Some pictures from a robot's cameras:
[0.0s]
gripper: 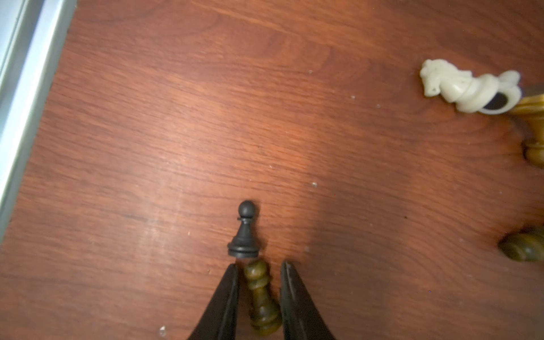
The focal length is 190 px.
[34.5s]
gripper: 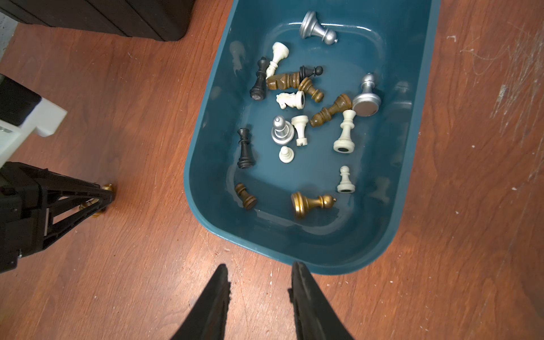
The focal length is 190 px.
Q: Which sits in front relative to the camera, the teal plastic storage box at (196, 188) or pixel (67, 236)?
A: the teal plastic storage box at (196, 188)
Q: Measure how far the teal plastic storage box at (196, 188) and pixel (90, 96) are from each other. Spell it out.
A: twenty-eight centimetres
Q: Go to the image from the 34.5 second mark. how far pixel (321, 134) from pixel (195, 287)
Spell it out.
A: twenty-one centimetres
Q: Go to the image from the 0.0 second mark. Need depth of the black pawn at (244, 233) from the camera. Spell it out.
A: nine centimetres
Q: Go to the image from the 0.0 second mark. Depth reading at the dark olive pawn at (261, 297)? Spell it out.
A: nine centimetres
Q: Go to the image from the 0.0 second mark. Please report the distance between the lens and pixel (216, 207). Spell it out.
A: ten centimetres
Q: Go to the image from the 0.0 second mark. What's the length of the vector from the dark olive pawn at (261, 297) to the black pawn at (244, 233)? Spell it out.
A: three centimetres
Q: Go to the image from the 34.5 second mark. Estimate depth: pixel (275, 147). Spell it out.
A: twenty-one centimetres
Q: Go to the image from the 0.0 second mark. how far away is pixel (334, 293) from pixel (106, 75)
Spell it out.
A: sixteen centimetres
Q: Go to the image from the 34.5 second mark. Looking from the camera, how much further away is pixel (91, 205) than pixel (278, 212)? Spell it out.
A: four centimetres
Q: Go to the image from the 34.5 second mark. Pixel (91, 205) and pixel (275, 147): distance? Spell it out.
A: twenty-four centimetres
